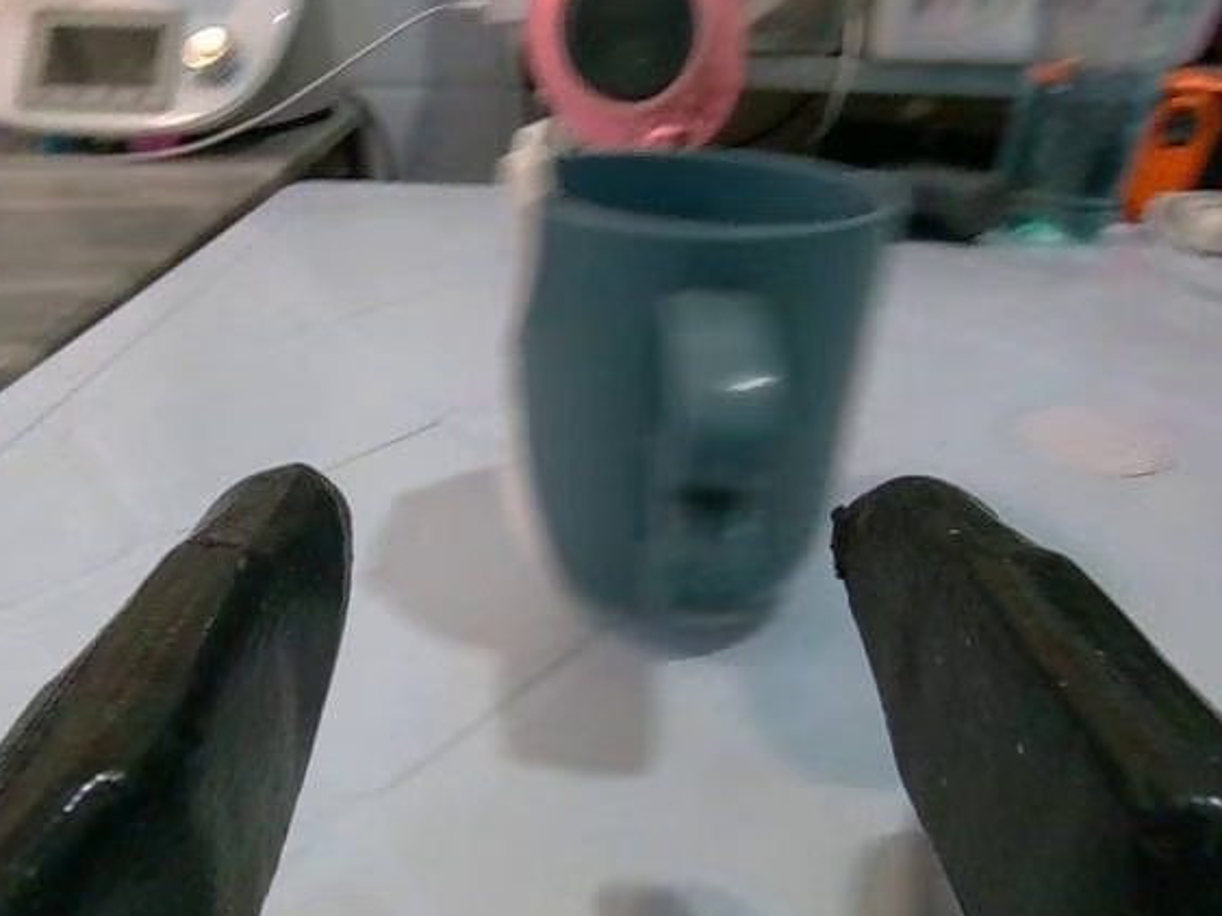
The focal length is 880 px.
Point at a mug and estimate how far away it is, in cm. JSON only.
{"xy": [693, 389], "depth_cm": 14.7}
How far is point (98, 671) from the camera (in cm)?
6.2
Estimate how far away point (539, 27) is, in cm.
55.2
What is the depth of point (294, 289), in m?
0.432
